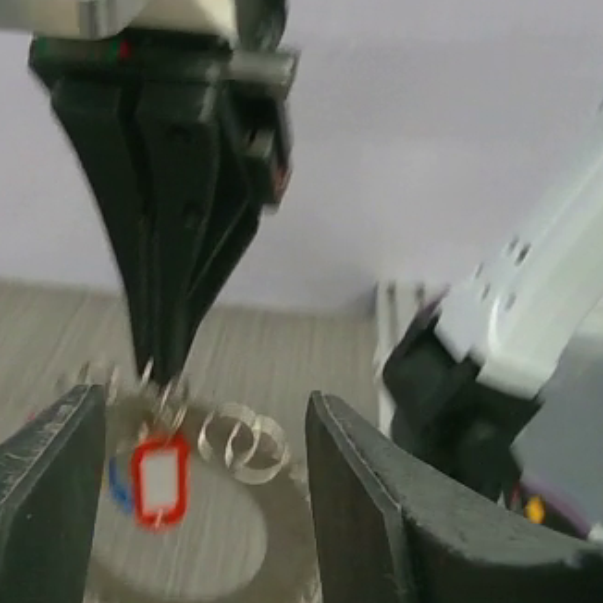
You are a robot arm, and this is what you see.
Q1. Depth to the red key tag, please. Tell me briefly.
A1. I'd estimate 11 in.

